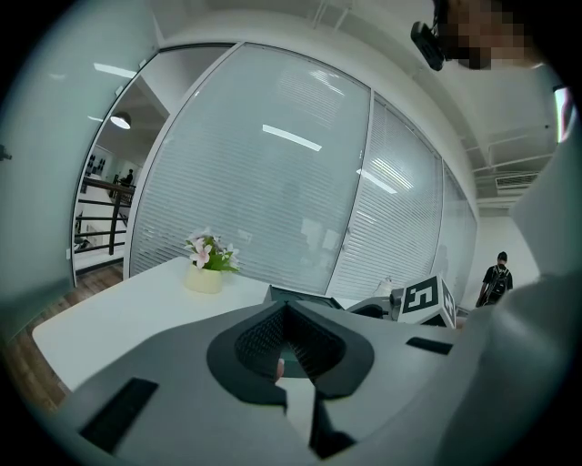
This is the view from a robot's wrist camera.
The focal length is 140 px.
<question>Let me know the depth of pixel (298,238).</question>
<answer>Estimated at 0.670 m.</answer>
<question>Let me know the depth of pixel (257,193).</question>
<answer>Estimated at 0.618 m.</answer>
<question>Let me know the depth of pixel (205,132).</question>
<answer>Estimated at 0.539 m.</answer>
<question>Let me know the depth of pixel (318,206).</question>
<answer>Estimated at 0.679 m.</answer>
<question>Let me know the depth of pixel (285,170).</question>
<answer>Estimated at 0.636 m.</answer>
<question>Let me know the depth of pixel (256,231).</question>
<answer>Estimated at 0.629 m.</answer>
